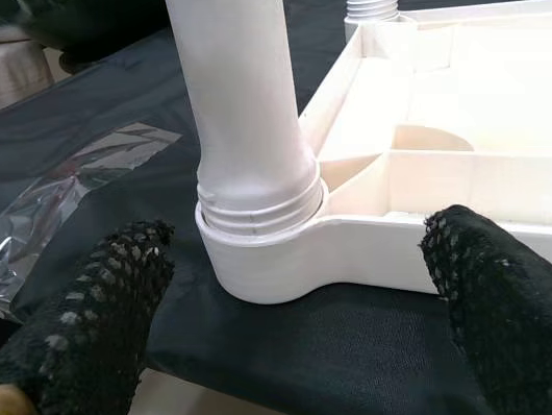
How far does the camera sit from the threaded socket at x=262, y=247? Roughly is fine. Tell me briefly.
Relative to the camera, the threaded socket at x=262, y=247 sits at a depth of 16 centimetres.
